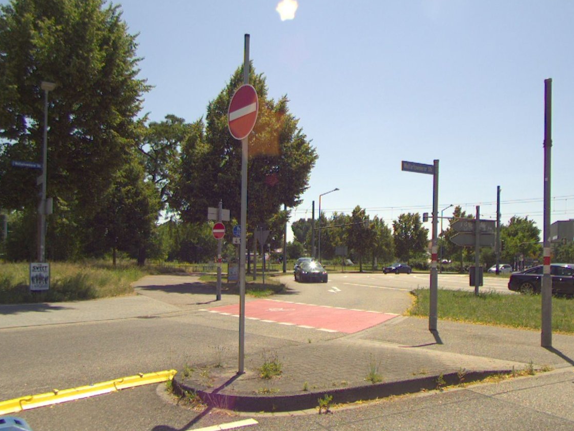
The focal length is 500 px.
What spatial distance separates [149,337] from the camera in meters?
8.48

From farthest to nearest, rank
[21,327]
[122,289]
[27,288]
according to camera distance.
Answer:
1. [122,289]
2. [27,288]
3. [21,327]

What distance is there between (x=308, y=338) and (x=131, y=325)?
13.5 ft

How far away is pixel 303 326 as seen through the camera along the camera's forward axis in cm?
1051

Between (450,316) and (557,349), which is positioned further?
(450,316)

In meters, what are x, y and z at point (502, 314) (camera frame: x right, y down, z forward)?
(5.23, 2.33, 12.41)

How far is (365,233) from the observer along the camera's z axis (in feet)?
238

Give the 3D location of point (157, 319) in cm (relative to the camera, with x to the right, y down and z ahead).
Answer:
(-297, 230, 1122)

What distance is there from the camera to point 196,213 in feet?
89.1

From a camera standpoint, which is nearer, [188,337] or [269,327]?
[188,337]

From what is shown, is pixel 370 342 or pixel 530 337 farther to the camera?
pixel 530 337

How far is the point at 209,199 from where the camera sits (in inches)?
998

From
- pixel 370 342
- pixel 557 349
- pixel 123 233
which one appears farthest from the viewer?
pixel 123 233

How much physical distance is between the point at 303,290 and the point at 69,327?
1382 centimetres

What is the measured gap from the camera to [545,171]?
30.9ft

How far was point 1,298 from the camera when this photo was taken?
1516cm

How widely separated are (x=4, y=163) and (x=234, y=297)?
998cm

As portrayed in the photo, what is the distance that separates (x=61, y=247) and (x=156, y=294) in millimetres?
24091

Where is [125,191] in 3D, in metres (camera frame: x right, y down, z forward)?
(-11.70, -1.65, 35.86)

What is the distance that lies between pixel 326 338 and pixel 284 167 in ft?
63.3

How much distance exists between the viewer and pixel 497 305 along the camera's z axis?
47.3ft

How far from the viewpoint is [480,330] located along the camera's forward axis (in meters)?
10.4

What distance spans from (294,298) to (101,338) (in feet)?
33.5
